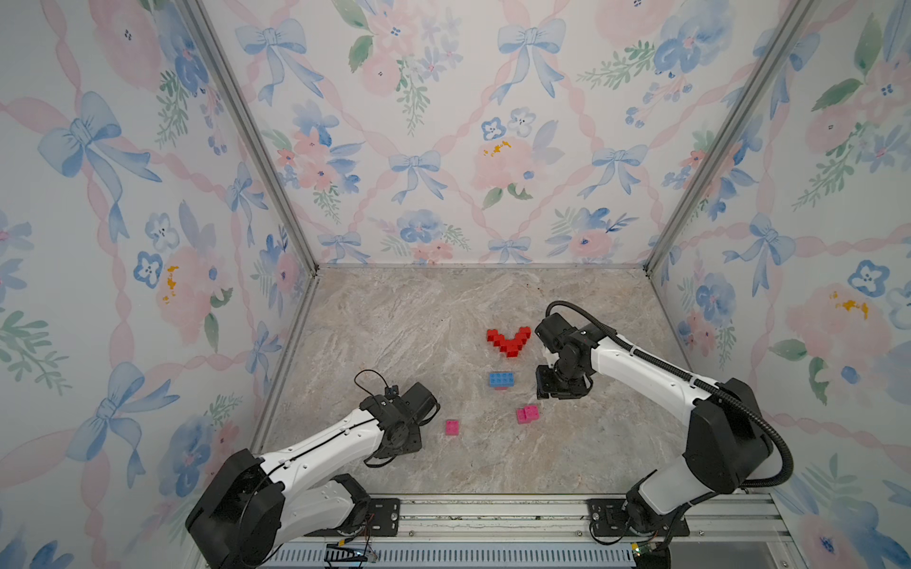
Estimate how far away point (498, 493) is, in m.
0.799
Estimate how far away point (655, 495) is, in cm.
62.3
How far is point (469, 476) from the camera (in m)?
0.815
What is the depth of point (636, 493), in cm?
66.6
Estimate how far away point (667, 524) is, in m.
0.748
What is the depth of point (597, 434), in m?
0.876
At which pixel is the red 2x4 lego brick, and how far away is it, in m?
(506, 344), 1.009 m
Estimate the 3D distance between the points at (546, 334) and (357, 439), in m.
0.409
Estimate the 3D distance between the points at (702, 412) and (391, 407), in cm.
47.1
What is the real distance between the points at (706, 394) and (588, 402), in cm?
47.5
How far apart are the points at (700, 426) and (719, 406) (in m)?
0.069
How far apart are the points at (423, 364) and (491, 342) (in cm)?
20.4
